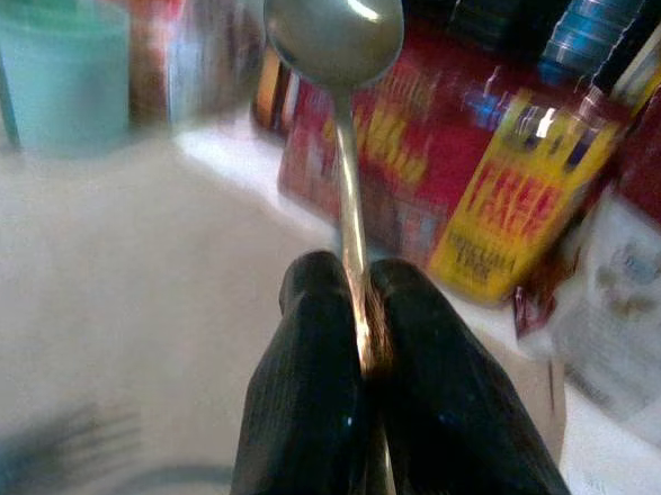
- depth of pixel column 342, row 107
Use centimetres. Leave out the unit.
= 13.3
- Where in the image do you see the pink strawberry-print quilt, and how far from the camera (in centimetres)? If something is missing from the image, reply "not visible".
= not visible
